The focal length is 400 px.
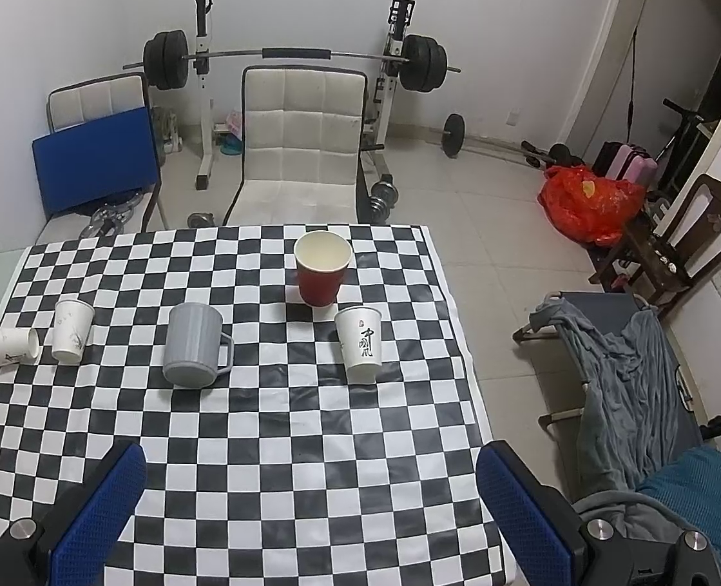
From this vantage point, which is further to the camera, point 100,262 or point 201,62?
point 201,62

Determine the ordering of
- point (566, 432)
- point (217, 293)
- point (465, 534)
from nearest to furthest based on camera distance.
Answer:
point (465, 534) < point (217, 293) < point (566, 432)

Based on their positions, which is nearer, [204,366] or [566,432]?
[204,366]

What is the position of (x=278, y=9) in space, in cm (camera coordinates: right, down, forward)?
(-40.6, -166.2, 183.3)

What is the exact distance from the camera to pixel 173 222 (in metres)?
1.86

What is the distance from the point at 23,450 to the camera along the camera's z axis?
419 millimetres

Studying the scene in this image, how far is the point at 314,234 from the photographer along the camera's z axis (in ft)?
2.19

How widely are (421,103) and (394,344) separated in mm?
2418

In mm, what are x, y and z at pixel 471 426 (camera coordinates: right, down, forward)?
(189, 215, 611)

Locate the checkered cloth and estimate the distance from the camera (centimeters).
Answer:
(236, 473), 49.4 centimeters

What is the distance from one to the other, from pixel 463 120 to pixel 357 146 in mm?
1602

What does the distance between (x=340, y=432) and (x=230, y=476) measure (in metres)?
0.18

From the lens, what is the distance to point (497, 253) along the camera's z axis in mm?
2145

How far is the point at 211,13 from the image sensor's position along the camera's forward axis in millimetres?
1659

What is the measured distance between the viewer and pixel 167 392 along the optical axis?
549mm

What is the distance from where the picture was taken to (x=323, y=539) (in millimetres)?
459

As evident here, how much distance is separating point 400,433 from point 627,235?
2.05m

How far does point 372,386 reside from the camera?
0.62 m
